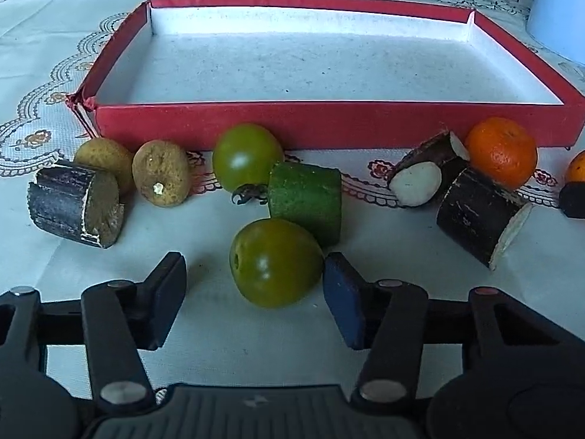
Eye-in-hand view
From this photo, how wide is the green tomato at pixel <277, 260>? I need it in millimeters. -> approx. 33 mm
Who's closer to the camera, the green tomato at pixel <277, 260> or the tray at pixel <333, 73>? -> the green tomato
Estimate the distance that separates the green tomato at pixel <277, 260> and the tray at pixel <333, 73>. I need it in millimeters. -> approx. 204 mm
